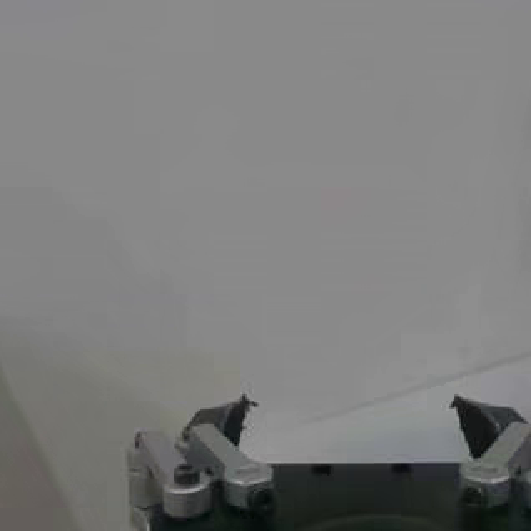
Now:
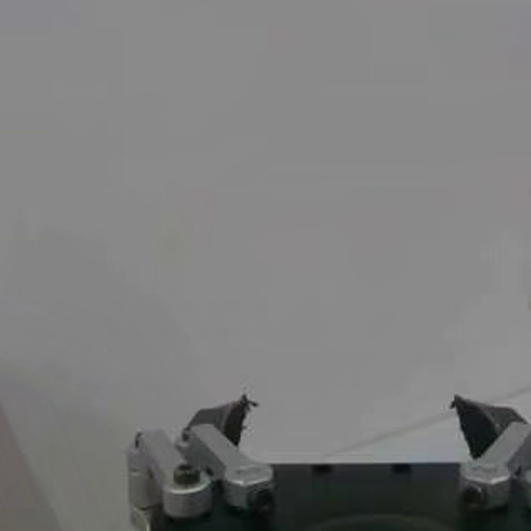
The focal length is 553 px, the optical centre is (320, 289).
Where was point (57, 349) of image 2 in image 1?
[54, 307]
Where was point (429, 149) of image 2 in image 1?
[435, 107]
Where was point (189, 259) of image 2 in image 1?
[188, 217]
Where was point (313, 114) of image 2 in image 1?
[316, 68]
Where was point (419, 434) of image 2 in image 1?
[418, 397]
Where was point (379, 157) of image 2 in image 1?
[383, 115]
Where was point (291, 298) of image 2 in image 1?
[291, 257]
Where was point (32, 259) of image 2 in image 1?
[28, 214]
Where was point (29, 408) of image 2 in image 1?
[26, 365]
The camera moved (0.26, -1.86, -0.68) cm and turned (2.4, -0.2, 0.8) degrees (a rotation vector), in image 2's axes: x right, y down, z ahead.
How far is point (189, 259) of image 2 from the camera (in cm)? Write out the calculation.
Match in image 1: (188, 217)
Lens distortion: small
Corrected for the turn = (188, 217) rotated by (-2.4, 0.2, -0.8) degrees = (190, 242)
Parallax in y = 242 - 259 = -17 px
Pixels from centre = 242 - 289 = -47 px
Depth = (focal length · move down - pixels from centre · move ahead) / parallax = (553 · (-1.86) - (-47) · (-0.68)) / (-17) = (-1028.58 - 31.96) / (-17) = -1060.54 / (-17) = 62.4 cm
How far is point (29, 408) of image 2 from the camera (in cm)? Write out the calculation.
Match in image 1: (26, 365)
Lens distortion: small
Corrected for the turn = (26, 365) rotated by (-2.4, 0.2, -0.8) degrees = (28, 393)
Parallax in y = 393 - 408 = -15 px
Pixels from centre = 393 - 289 = 104 px
Depth = (focal length · move down - pixels from centre · move ahead) / parallax = (553 · (-1.86) - 104 · (-0.68)) / (-15) = (-1028.58 - (-70.72)) / (-15) = -957.86 / (-15) = 63.9 cm
